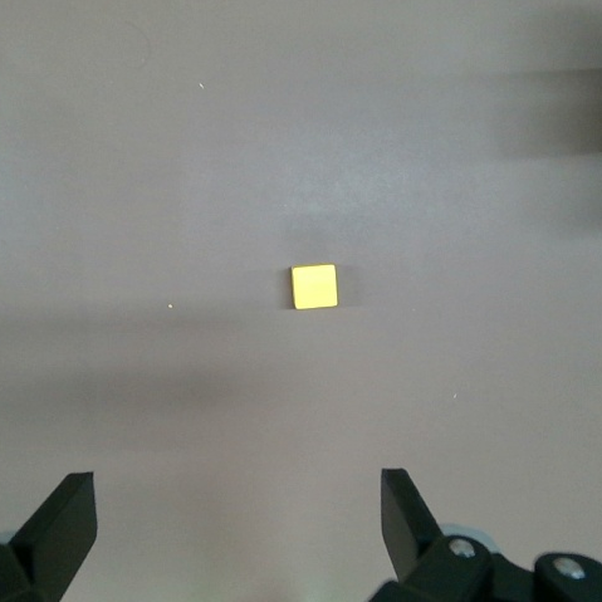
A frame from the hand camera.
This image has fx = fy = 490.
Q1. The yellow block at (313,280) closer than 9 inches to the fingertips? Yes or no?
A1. No

